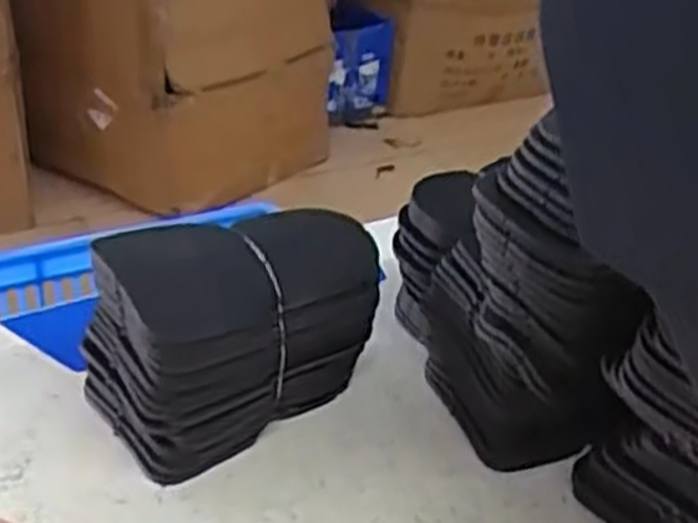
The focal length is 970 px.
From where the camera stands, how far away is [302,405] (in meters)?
0.562

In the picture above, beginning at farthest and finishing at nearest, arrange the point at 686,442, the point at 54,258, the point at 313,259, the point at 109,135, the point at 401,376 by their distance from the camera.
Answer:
the point at 109,135 → the point at 54,258 → the point at 401,376 → the point at 313,259 → the point at 686,442

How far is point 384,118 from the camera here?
115.38 inches

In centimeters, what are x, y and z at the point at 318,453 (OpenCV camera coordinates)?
(-1.7, 10.7, 53.6)

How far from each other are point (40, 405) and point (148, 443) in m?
0.089

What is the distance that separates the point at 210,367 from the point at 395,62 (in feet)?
7.974

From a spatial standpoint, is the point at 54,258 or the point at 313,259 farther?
the point at 54,258

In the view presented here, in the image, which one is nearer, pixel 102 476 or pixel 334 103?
pixel 102 476

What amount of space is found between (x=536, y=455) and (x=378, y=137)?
2446 millimetres

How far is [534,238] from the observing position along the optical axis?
0.432m

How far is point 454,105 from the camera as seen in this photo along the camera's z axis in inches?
114.71

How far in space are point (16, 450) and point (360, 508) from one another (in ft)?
0.614

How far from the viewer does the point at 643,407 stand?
426mm

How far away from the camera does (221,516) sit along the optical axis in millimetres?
492

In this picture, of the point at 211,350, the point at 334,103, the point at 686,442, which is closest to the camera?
the point at 686,442

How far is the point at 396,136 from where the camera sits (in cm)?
292.8

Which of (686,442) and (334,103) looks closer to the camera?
(686,442)

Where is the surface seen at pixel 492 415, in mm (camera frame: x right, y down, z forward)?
(73, 79, 492)

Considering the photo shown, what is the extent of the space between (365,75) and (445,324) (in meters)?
2.348

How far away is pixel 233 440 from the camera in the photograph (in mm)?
522

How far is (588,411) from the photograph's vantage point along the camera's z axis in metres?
0.516

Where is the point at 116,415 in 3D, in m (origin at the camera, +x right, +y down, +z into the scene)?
(-0.127, 0.084, 0.531)
